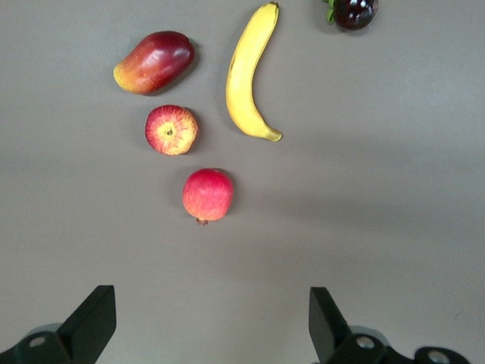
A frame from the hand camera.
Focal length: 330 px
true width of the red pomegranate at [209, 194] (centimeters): 7.4
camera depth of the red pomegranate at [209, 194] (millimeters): 478
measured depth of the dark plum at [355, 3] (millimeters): 417
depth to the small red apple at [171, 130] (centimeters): 46.0
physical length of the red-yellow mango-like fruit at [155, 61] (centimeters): 11.2
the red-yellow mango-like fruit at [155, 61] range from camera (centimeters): 44.7
